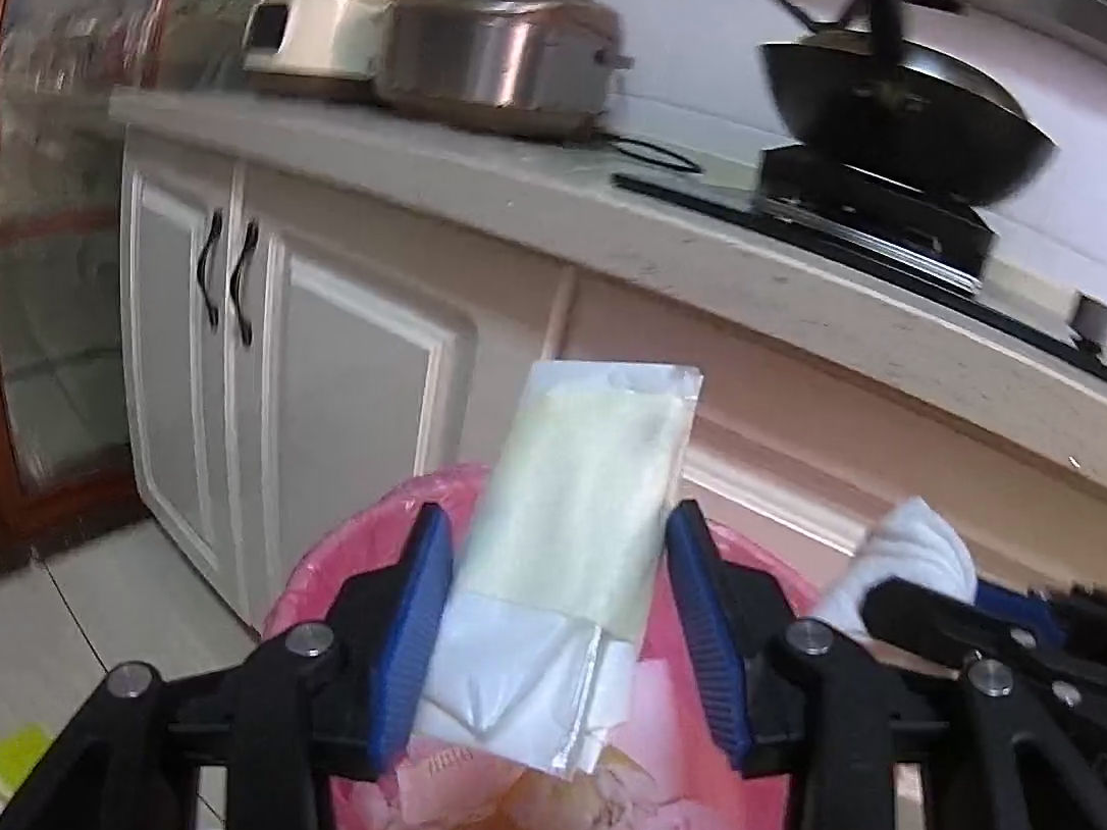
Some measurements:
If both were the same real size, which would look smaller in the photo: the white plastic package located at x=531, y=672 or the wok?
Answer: The wok
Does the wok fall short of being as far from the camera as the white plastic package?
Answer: No
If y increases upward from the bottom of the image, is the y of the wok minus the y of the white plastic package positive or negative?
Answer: Positive
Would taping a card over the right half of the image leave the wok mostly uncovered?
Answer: No
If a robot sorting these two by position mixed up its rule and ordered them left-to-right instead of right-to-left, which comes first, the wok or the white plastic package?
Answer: The white plastic package
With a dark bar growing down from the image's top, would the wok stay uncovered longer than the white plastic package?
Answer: No
